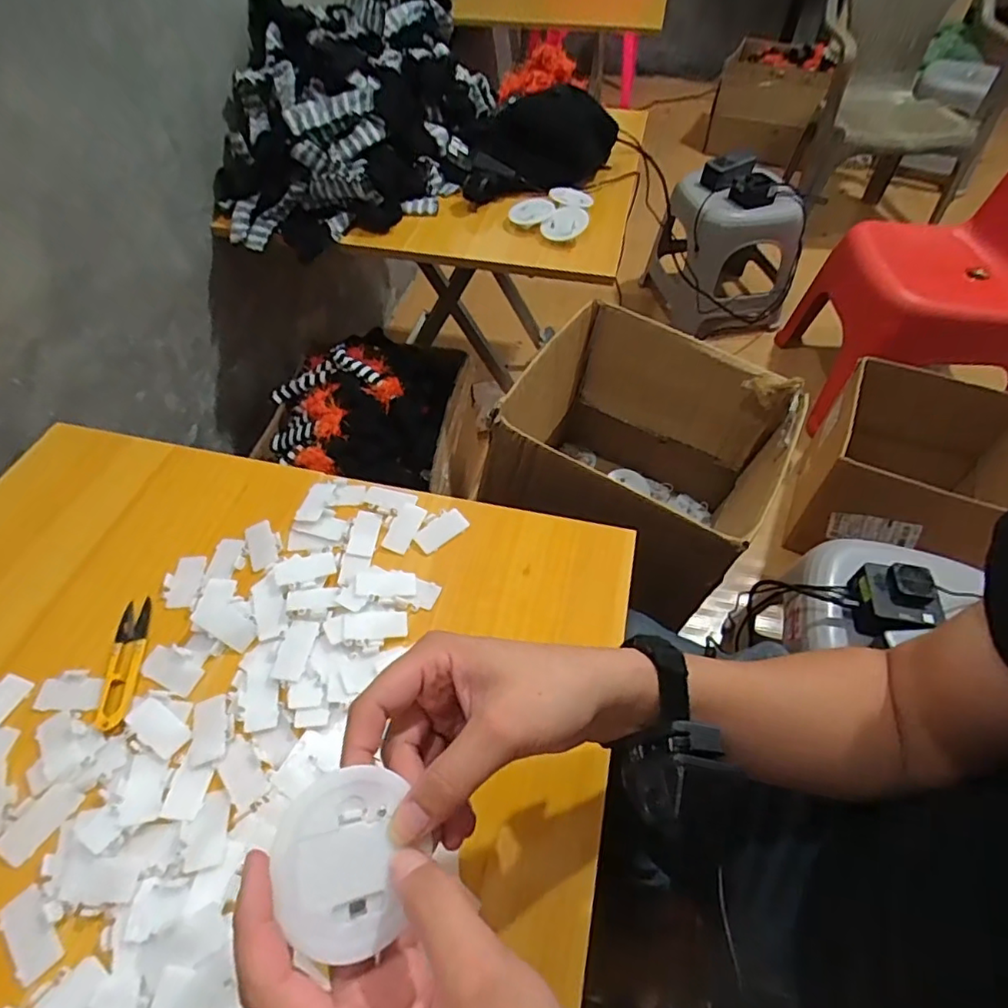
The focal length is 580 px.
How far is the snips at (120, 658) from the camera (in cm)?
43.7
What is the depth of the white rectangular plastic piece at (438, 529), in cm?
51.0
